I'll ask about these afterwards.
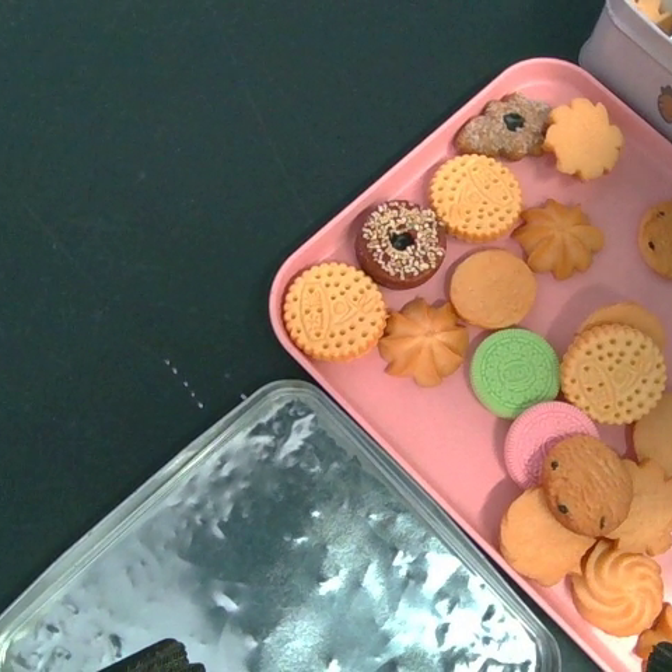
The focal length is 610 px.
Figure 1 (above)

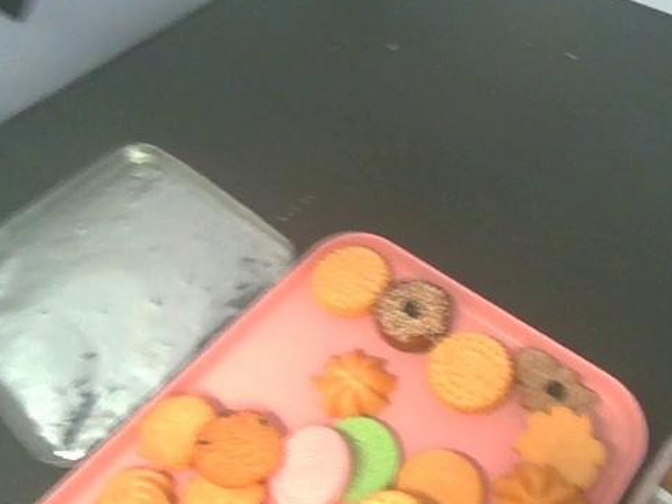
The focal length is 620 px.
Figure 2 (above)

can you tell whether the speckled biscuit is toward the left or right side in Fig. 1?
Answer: right
